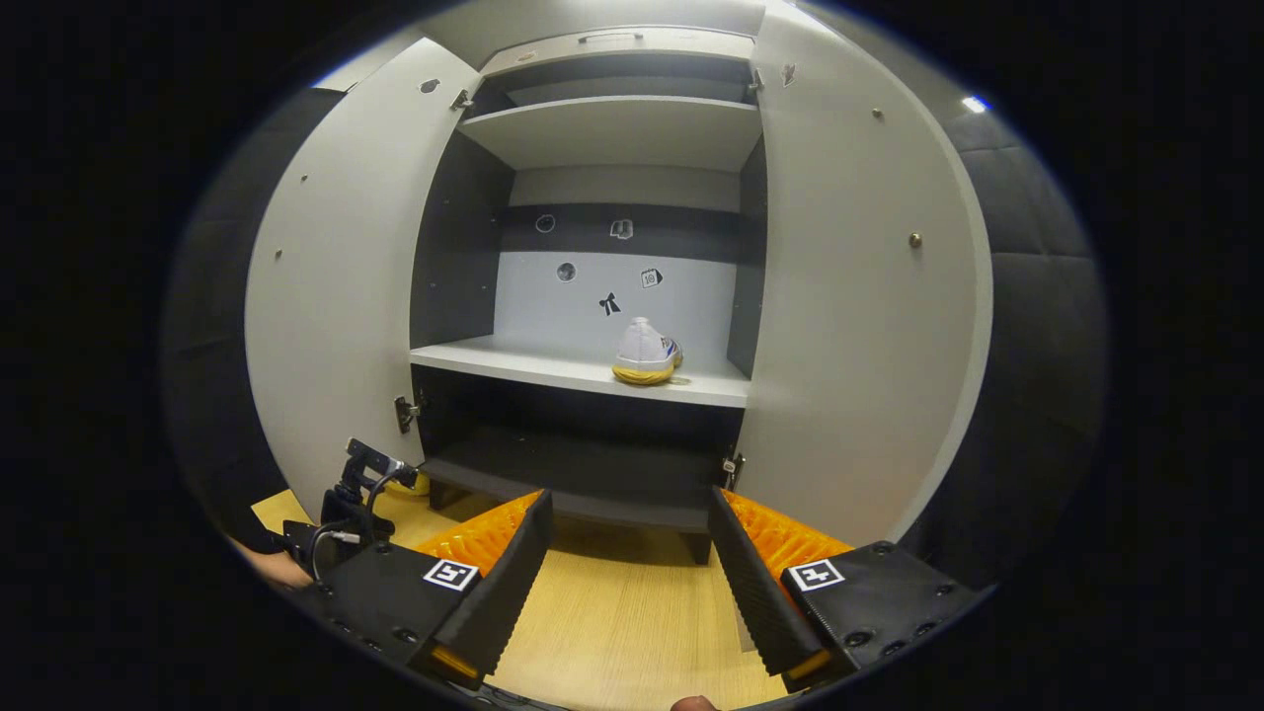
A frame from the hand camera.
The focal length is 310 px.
Exceeds 0.2 m in width: the white shoe?
A. No
B. Yes
A
